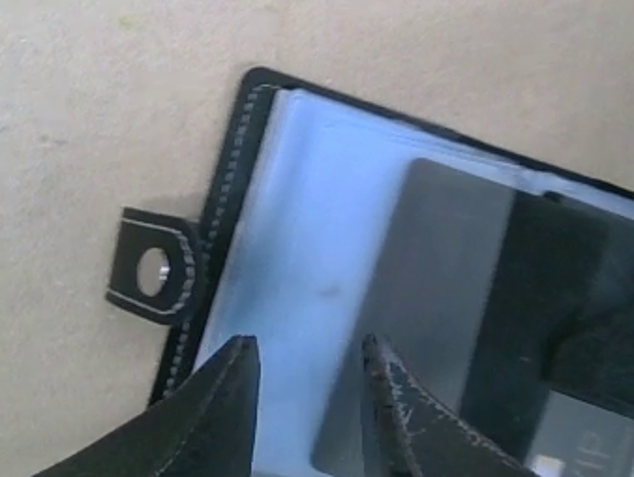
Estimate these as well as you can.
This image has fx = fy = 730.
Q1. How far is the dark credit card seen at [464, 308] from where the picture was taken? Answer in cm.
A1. The camera is 19.2 centimeters from the dark credit card seen at [464, 308].

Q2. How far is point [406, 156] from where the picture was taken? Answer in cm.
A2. The camera is 18.3 centimeters from point [406, 156].

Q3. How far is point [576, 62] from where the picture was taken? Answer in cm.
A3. The camera is 19.9 centimeters from point [576, 62].

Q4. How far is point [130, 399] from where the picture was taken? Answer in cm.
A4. The camera is 18.5 centimeters from point [130, 399].

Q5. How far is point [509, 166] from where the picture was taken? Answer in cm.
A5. The camera is 19.3 centimeters from point [509, 166].

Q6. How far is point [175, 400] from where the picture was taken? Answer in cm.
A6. The camera is 10.5 centimeters from point [175, 400].

